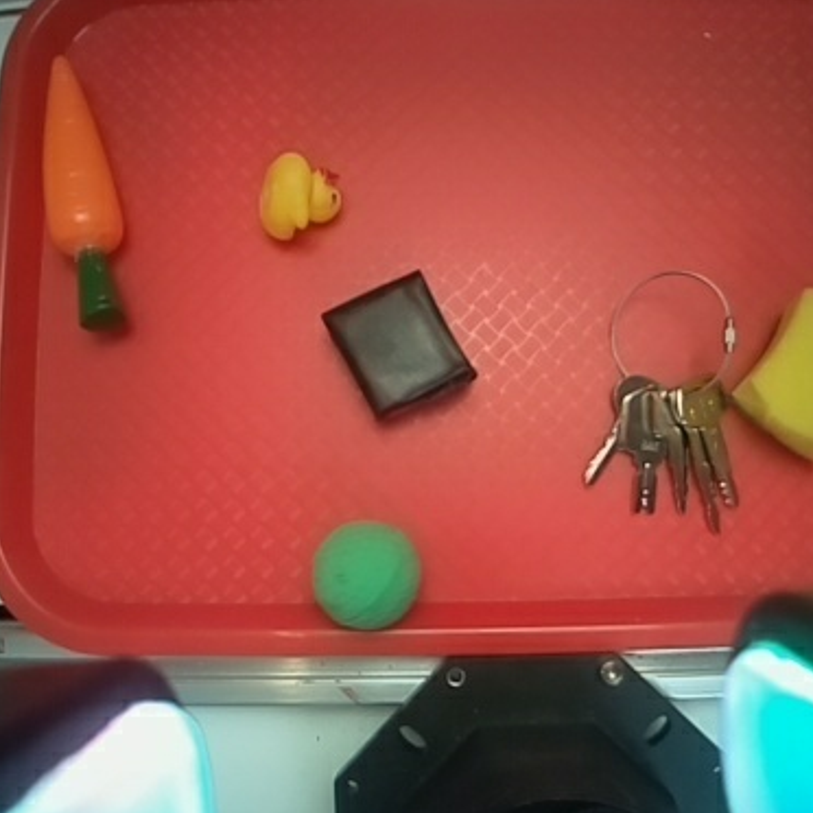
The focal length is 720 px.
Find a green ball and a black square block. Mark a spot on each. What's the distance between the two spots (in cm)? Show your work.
Green ball: pixel (366, 573), depth ≈ 26.8 cm
Black square block: pixel (396, 344), depth ≈ 27.8 cm
Offset across the image ≈ 8.7 cm
Depth offset = 27.8 - 26.8 = 1.0 cm
Straight-line distance = sqrt(offset across the image^2 + depth offset^2) = sqrt(8.7^2 + 1.0^2) = 8.8 cm
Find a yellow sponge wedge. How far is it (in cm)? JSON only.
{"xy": [805, 370], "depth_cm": 29.3}
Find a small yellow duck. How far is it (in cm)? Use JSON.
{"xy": [296, 195], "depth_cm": 29.0}
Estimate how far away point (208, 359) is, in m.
0.30
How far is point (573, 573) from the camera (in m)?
0.30
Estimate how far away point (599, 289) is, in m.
0.31
